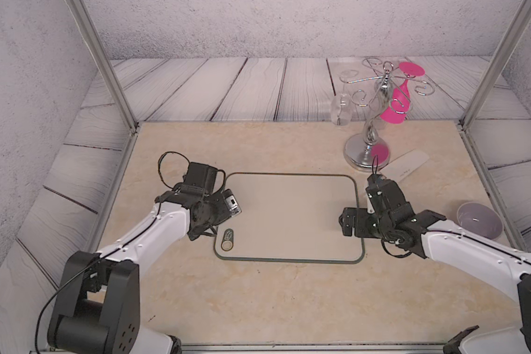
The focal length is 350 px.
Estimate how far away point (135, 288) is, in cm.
45.7
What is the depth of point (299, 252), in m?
0.933
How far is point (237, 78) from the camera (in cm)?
113.8
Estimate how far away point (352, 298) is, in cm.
85.5
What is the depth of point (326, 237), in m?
0.959
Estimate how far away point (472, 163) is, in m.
1.132
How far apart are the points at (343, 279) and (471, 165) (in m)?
0.576
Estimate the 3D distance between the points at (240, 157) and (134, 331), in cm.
70.5
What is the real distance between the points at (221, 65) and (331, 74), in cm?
34.7
